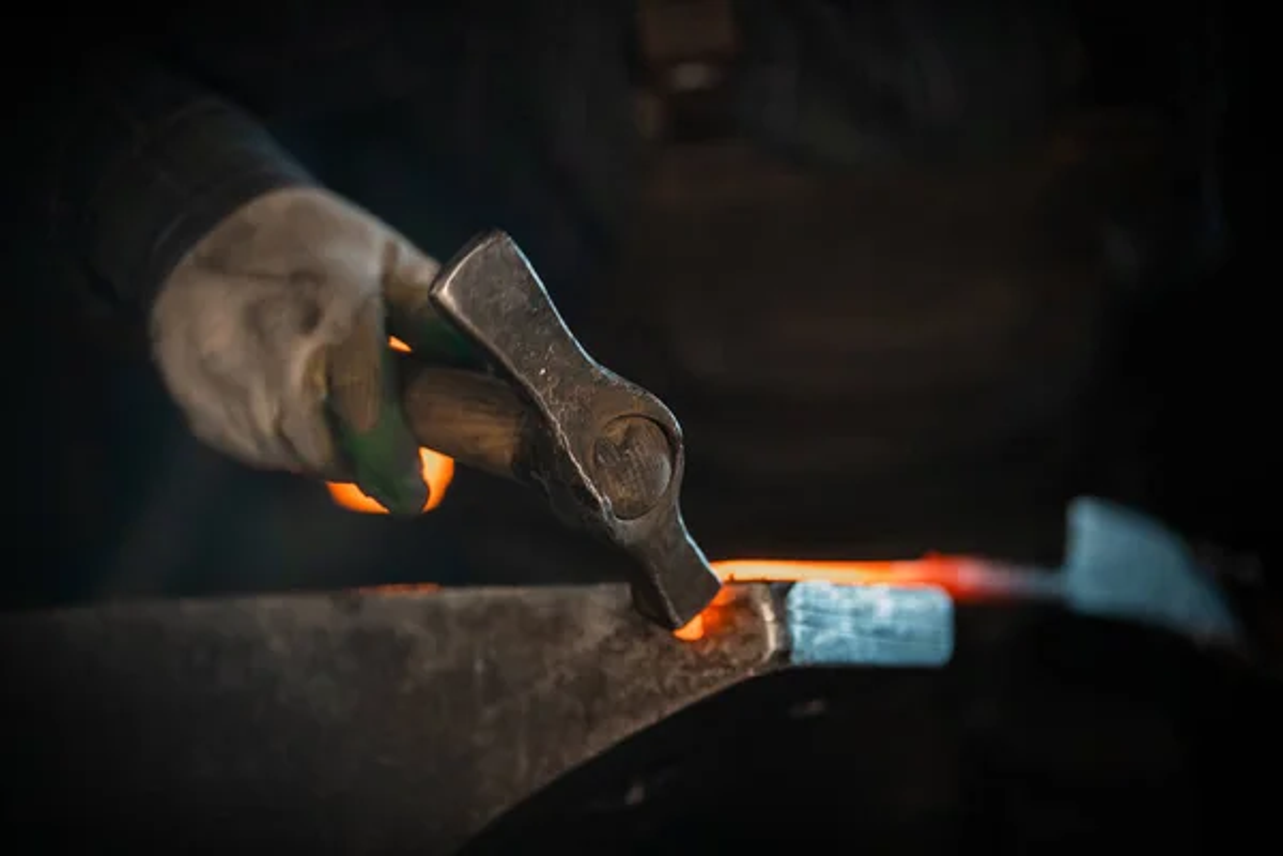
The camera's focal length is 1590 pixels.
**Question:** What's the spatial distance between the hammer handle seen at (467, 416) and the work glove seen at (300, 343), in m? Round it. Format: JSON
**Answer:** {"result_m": 0.07}

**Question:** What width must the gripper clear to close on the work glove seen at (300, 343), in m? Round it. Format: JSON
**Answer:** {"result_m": 0.12}

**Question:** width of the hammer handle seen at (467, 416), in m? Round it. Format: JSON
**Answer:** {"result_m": 0.03}

